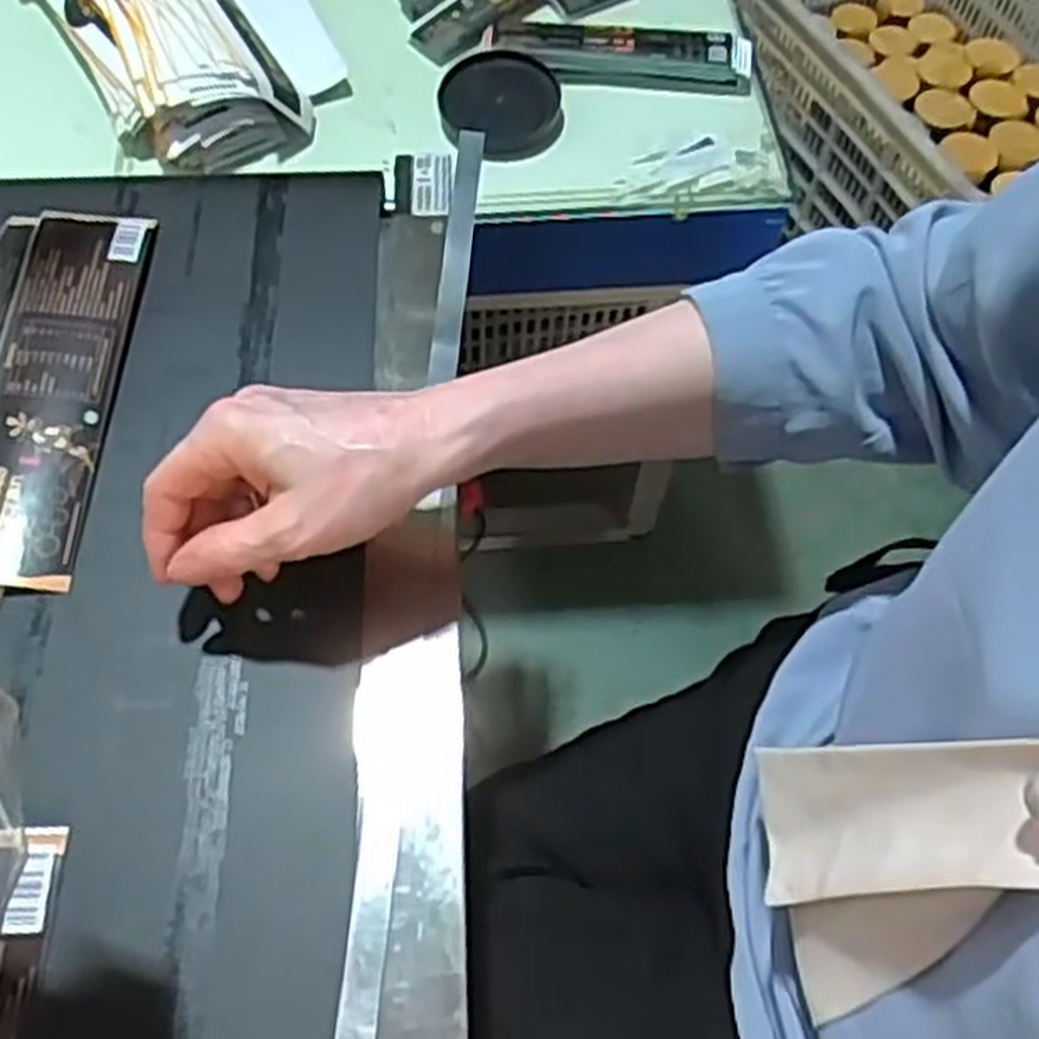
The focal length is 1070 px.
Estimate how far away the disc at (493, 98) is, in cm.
81.8
